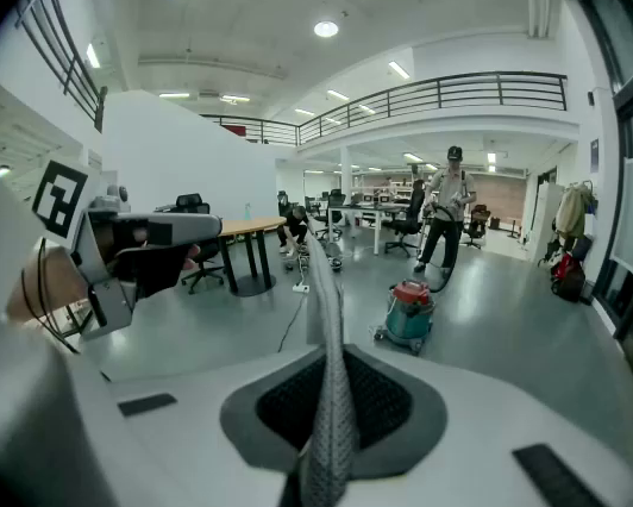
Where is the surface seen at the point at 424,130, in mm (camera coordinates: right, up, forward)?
(2231, 2681, 2986)

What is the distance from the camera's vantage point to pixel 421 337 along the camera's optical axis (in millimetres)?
1032

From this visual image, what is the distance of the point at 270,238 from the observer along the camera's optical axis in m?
4.318

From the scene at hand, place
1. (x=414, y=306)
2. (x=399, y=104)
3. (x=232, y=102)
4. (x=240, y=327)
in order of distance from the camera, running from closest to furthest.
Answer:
(x=414, y=306), (x=240, y=327), (x=399, y=104), (x=232, y=102)

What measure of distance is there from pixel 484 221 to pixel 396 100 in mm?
3699

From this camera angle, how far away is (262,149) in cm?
430.0

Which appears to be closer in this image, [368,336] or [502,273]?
[368,336]

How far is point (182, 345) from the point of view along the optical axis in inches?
47.78

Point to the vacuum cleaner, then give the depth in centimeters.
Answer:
[408,317], 95.2 centimeters

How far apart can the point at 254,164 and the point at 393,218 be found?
3564mm

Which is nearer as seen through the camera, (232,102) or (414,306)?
(414,306)

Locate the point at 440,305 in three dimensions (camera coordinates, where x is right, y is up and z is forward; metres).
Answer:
(1.197, -0.507, 1.455)

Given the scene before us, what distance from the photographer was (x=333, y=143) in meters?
4.986

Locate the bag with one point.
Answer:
(328, 348)

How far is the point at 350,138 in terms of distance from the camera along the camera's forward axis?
449.8cm

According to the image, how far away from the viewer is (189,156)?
9.538 ft

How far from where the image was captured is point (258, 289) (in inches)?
79.46

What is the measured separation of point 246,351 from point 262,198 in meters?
4.005

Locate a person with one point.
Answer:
[453, 208]

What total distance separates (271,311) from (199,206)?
179.9 centimetres
